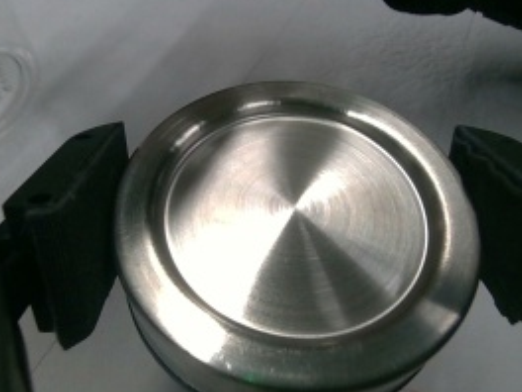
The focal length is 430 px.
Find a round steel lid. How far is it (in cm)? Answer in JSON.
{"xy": [297, 226], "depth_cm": 8.1}
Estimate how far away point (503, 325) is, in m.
0.15
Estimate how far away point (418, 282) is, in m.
0.08
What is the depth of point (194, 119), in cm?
9.1
